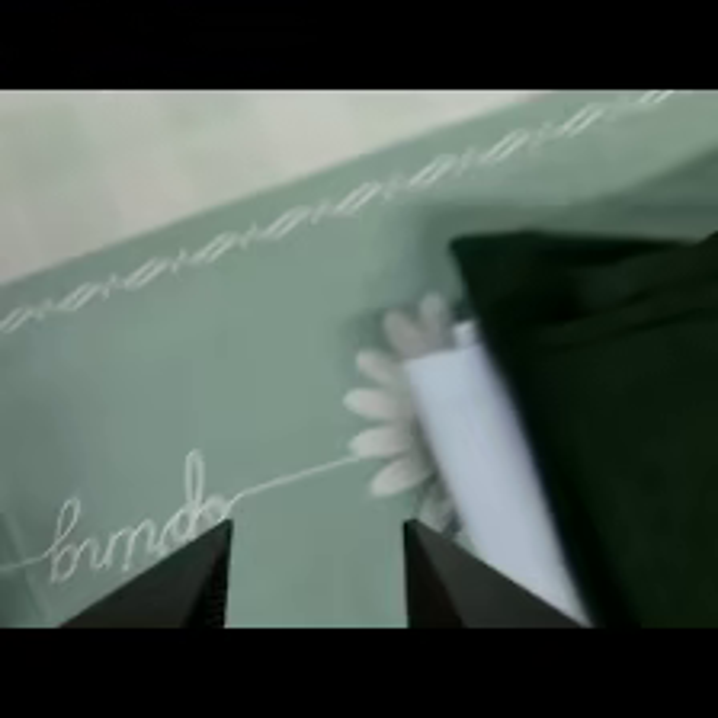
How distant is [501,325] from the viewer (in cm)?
31.4

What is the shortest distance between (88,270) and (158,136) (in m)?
0.076

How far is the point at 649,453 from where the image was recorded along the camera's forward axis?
31.4 cm

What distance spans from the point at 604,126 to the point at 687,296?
87mm

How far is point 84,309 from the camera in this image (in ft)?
1.189

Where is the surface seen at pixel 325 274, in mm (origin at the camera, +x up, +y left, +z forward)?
(59, -6, 346)

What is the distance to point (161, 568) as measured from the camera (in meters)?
0.157

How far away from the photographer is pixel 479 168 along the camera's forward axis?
339 millimetres

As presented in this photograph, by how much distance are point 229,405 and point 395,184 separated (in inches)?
5.12

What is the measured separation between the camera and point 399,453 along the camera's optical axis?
340 millimetres

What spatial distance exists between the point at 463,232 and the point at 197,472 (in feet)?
0.550

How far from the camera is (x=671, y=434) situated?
314 mm

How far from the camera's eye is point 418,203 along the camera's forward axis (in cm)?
34.1

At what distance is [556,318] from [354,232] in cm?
10.0

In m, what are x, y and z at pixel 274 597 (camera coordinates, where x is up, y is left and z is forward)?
(-0.094, 0.018, 0.346)

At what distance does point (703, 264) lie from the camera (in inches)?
12.34

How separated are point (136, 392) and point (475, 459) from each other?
0.164 metres

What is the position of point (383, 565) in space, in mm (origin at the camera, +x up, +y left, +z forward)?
(-78, -33, 342)
